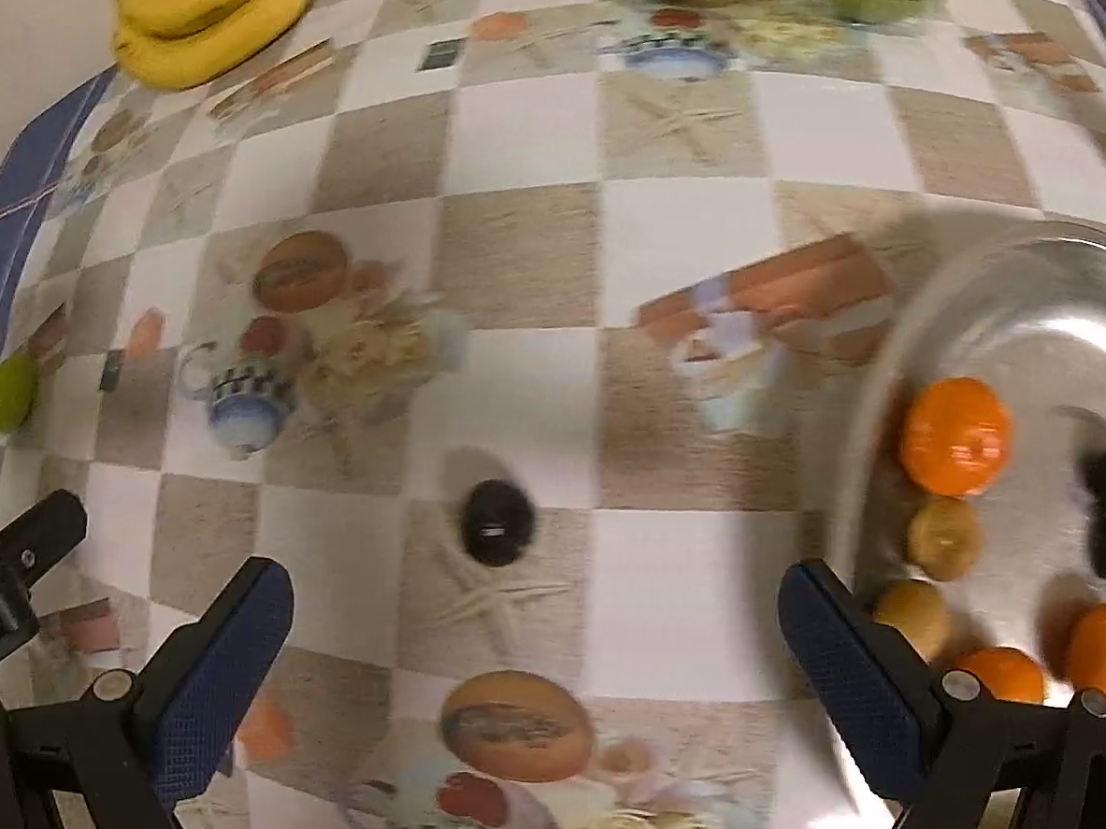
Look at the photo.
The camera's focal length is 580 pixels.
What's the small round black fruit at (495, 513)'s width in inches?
0.9 inches
